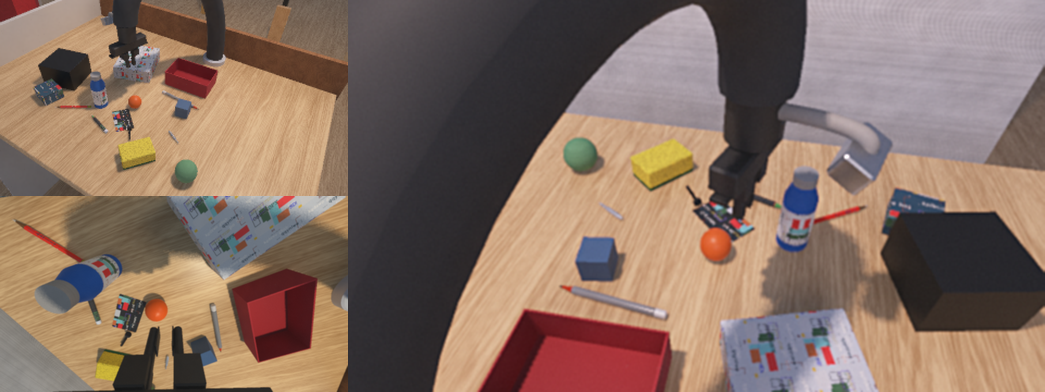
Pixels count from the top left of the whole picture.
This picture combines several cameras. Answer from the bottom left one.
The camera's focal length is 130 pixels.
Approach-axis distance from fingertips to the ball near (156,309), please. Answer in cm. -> About 9 centimeters.
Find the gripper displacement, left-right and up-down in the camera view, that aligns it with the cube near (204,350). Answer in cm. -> Shift 7 centimeters right and 14 centimeters down.
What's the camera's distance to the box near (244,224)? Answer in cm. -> I'd say 16 centimeters.
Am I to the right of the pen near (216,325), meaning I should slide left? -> No.
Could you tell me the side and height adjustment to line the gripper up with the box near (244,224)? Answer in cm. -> About 9 centimeters right and 10 centimeters up.
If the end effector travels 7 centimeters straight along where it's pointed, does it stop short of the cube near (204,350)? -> Yes.
